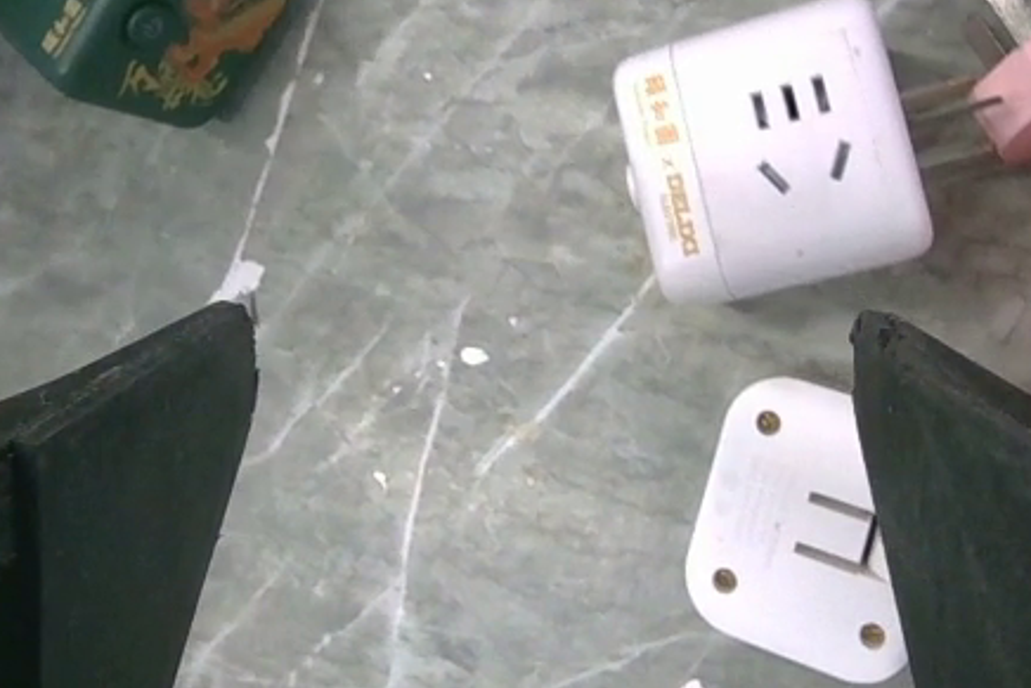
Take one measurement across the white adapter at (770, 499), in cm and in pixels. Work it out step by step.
Real size ≈ 6.6 cm
Opposite edges: (747, 391), (807, 665)
Apparent size = sqrt((807 - 747)^2 + (665 - 391)^2) = 280 px
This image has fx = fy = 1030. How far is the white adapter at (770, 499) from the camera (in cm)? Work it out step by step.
Distance = focal length * real size / apparent size = 1030 * 6.6 / 280 = 24.3 cm
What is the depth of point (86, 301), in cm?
33.3
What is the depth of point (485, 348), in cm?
28.9
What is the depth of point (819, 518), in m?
0.244
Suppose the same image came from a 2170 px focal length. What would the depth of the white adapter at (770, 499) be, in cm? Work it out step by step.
Distance = focal length * real size / apparent size = 2170 * 6.6 / 280 = 51.1 cm
